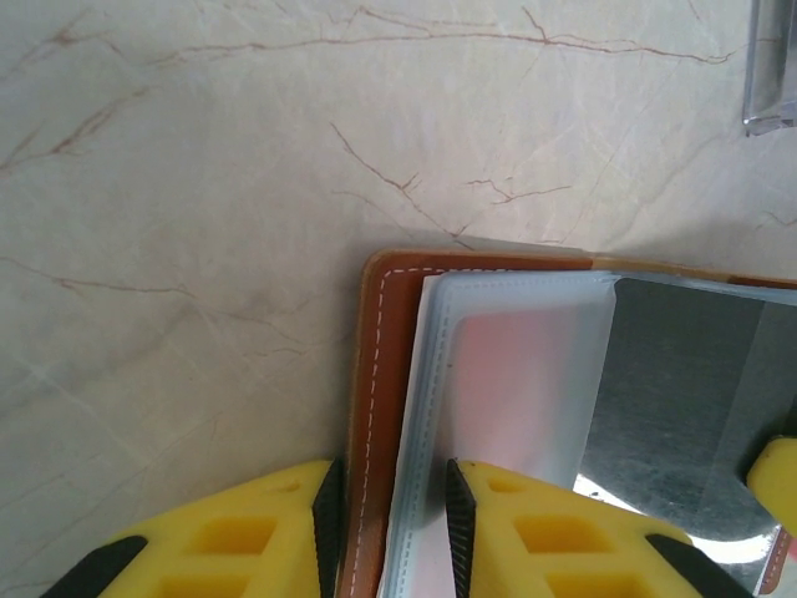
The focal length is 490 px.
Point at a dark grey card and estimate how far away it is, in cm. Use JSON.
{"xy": [699, 383], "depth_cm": 10.9}
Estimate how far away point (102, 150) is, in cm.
6.1
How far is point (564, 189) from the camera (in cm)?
10.2
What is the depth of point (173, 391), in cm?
7.3
